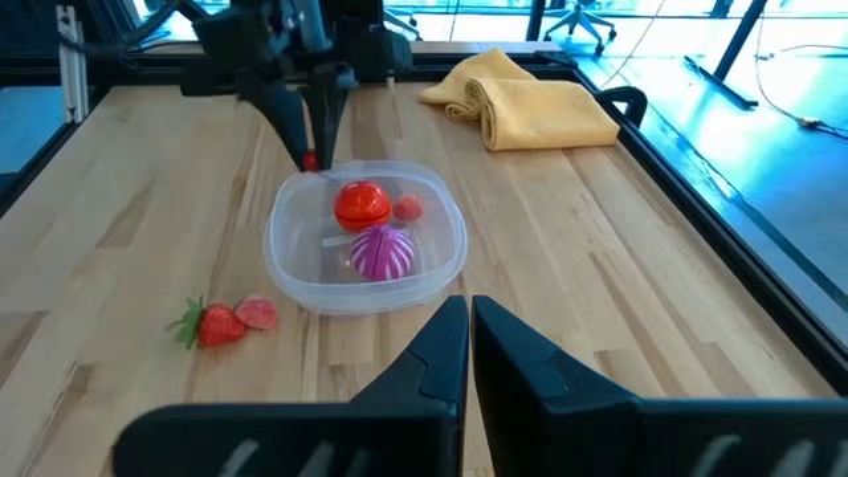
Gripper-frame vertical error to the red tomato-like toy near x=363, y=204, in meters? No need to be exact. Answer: The up/down offset of the red tomato-like toy near x=363, y=204 from the tool axis, in the gripper frame, is 0.05 m down.
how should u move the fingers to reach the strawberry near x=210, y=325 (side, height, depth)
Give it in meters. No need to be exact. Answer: Move 0.18 m to the left, 0.12 m down and 0.19 m forward.
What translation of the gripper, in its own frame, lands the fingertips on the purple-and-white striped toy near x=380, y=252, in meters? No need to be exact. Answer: Measured from the fingertips in the gripper's own frame, the purple-and-white striped toy near x=380, y=252 lies 0.06 m to the left, 0.09 m down and 0.25 m forward.
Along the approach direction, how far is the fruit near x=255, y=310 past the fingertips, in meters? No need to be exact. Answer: 0.21 m forward.
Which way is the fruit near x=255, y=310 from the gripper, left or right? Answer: I'd say left.
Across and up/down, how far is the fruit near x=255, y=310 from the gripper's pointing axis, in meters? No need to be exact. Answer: The sideways and vertical offset from the gripper's axis to the fruit near x=255, y=310 is 0.16 m to the left and 0.12 m down.
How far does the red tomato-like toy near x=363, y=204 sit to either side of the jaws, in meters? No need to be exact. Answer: I'd say 0.07 m to the left.
